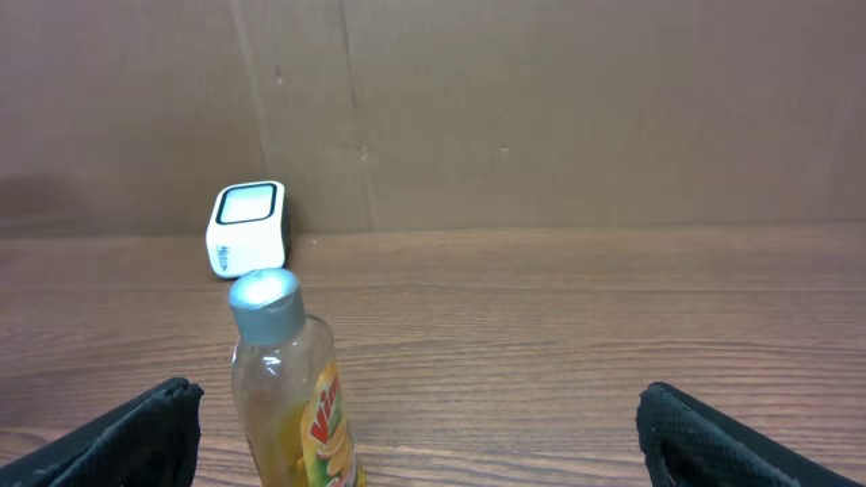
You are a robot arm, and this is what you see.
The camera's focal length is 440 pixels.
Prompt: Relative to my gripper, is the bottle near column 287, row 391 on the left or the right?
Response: left

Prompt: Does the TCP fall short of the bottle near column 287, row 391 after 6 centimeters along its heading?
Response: yes

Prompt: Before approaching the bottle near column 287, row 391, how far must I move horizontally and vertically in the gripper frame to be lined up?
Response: left by 6.6 centimeters / down by 7.6 centimeters

